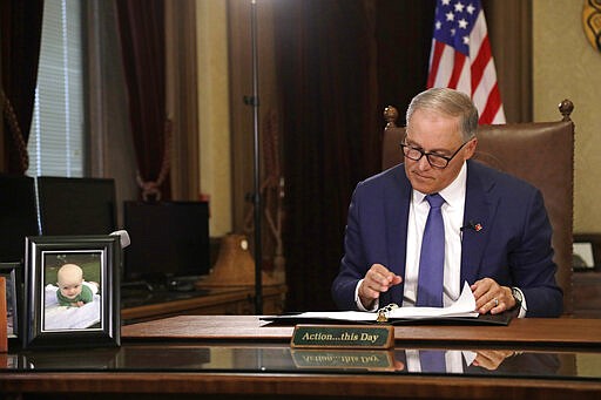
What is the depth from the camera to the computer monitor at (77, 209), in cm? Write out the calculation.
Opposite edges: (38, 207), (116, 207)
True span across the view ~ 32.4 cm
Apparent span = 116 - 38 = 78 px
Focal length ~ 1020 px
Distance from the camera = focal length * true span / apparent span = 1020 * 32.4 / 78 = 423.7 cm
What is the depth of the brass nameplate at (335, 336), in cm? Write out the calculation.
Opposite edges: (291, 337), (394, 336)
True span across the view ~ 19.5 cm
Apparent span = sqrt((394 - 291)**2 + (337 - 336)**2) = 103 px
Distance from the camera = focal length * true span / apparent span = 1020 * 19.5 / 103 = 193.1 cm
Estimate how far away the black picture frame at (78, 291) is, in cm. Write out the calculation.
Opposite edges: (73, 235), (73, 347)
True span across the view ~ 22.5 cm
Apparent span = 347 - 235 = 112 px
Distance from the camera = focal length * true span / apparent span = 1020 * 22.5 / 112 = 204.9 cm
